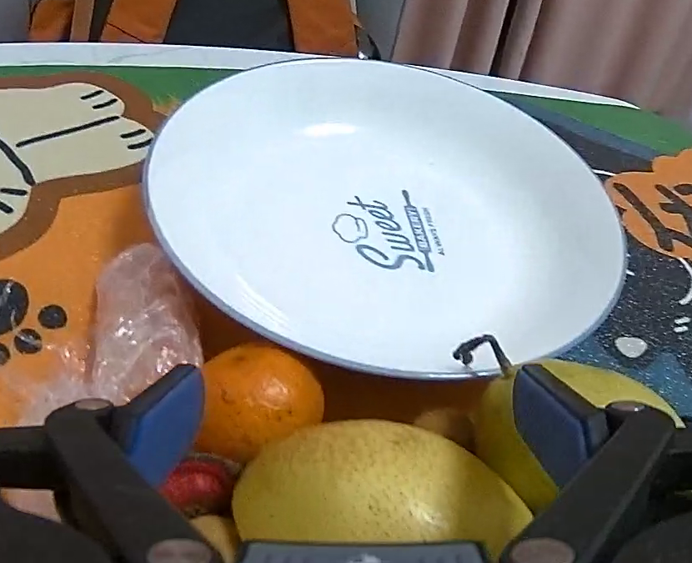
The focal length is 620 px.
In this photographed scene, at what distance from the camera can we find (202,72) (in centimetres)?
37.2

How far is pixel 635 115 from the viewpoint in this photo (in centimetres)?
43.1

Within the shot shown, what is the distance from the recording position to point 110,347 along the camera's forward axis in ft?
0.642

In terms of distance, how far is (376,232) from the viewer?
279 millimetres

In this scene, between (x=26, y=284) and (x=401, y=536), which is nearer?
(x=401, y=536)

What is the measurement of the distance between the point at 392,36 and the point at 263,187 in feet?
1.514

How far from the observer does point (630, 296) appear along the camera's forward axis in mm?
285

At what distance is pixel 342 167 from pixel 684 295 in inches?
7.53

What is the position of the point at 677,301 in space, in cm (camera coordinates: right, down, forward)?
(17.0, 1.3, 28.8)

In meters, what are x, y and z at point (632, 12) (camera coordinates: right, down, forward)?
(0.806, -0.742, 1.488)

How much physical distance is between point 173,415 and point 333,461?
0.043 m

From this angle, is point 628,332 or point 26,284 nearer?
point 26,284

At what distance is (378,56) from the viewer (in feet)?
2.165

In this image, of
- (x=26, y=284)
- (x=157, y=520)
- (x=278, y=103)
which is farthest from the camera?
(x=278, y=103)

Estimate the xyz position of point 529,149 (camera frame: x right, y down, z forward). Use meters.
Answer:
(0.093, -0.066, 0.302)

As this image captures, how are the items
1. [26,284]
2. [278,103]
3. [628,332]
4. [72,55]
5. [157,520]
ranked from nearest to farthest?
[157,520]
[26,284]
[628,332]
[278,103]
[72,55]

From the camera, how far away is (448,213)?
296 millimetres

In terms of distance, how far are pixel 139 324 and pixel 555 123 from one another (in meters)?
0.313

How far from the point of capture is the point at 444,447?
0.155 metres

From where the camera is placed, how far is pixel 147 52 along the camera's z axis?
382mm

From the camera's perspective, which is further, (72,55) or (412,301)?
(72,55)

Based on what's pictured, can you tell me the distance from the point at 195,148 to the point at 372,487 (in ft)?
0.569

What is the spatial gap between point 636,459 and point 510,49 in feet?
5.376
